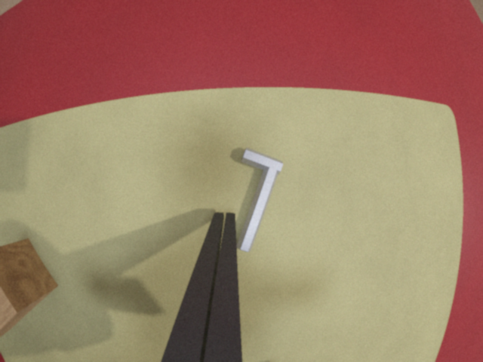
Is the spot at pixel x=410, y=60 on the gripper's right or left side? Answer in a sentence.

To grasp the spot at pixel x=410, y=60, the jaws have to slide right.

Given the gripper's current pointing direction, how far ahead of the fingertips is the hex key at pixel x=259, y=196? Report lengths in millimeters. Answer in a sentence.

The forward offset of the hex key at pixel x=259, y=196 from the gripper's fingertips along the gripper's axis is 8 mm.

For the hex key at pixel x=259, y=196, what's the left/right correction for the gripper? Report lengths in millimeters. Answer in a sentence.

Measured sideways from the fingers, the position of the hex key at pixel x=259, y=196 is 16 mm to the right.

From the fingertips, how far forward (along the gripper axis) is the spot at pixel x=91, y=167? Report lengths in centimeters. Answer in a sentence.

The forward distance from the fingertips along the approach axis to the spot at pixel x=91, y=167 is 0.9 cm.

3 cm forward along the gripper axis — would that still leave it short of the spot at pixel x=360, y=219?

No.

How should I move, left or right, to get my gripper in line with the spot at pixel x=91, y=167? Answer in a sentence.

Compared with the jaws, the spot at pixel x=91, y=167 is off to the left.

